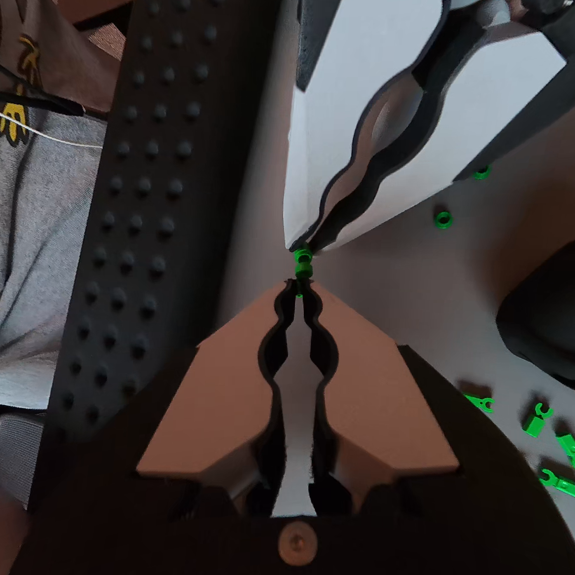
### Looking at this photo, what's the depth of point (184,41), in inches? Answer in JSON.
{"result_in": 8.1}

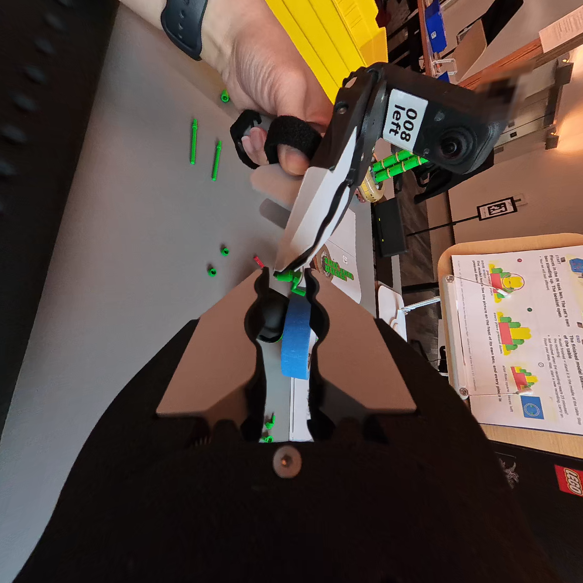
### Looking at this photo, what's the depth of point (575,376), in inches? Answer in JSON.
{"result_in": 14.2}

